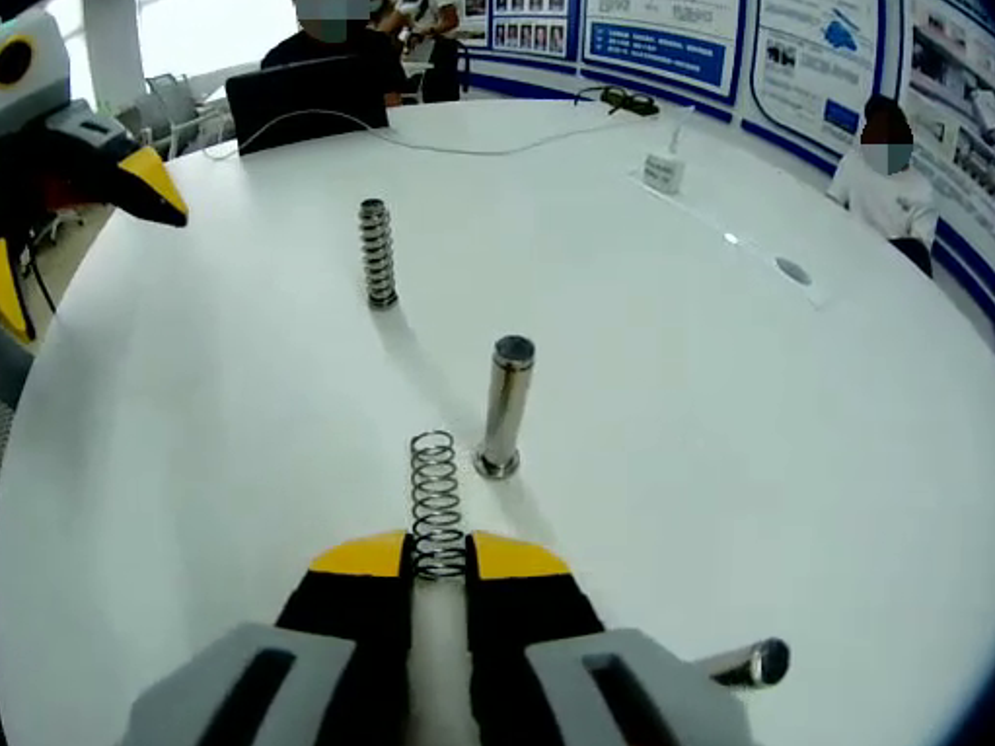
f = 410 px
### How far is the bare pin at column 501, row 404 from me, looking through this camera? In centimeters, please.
11.7cm, roughly.

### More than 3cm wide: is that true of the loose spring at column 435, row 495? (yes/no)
No.

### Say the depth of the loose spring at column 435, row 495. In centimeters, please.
Maybe 13.6cm.

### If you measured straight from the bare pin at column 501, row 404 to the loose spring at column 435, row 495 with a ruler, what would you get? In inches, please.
Roughly 1.8in in a straight line.

